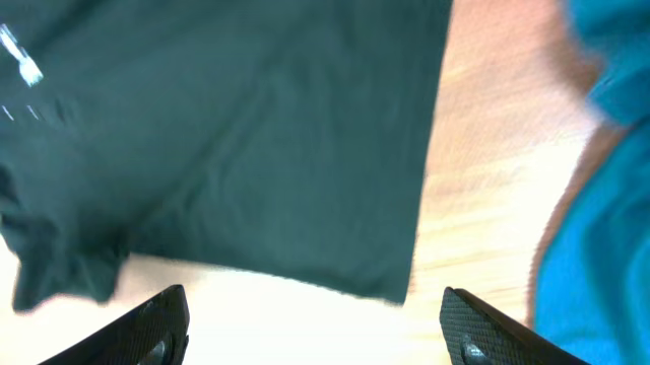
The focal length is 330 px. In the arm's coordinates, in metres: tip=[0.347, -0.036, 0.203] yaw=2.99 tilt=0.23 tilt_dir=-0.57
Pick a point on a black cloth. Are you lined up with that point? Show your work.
Black cloth: at (215, 132)
Where the gripper would land: (373, 143)
Error right in the image ≈ -0.155 m
Error up in the image ≈ 0.002 m
Image right, in the arm's axes = (cos(yaw), sin(yaw)) = (cos(2.99), sin(2.99)) = (-0.989, 0.151)
Image up, in the arm's axes = (-sin(yaw), cos(yaw)) = (-0.151, -0.989)
Move = error right × image right + error up × image up = -0.155 × (-0.989, 0.151) + 0.002 × (-0.151, -0.989) = (0.153, -0.025) m
Target = tip + move = (0.347, -0.036) + (0.153, -0.025) = (0.500, -0.061) m
Distance to move = √(0.153² + (-0.025)²) = 0.155 m
Lined up (within 0.02 m)? 0.155 ≥ 0.02, so no
